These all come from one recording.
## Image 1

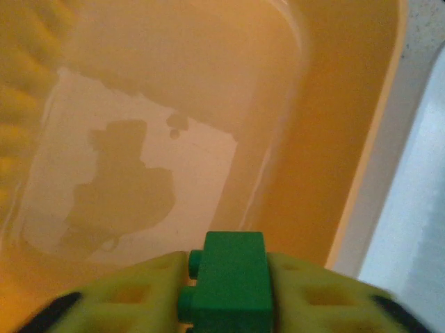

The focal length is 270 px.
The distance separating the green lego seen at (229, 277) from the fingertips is 0.017m.
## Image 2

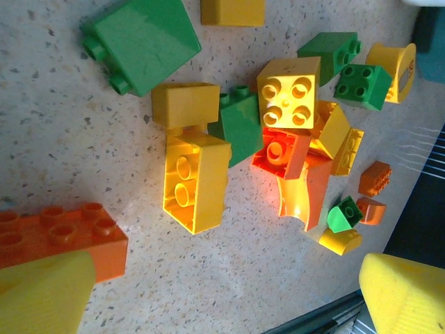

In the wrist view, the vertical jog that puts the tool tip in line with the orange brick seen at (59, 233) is 0.002m up.
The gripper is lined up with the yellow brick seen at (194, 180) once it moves 0.016m left and 0.003m up.
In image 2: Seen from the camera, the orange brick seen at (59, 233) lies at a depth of 0.105m.
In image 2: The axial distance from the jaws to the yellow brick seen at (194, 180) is 0.052m.
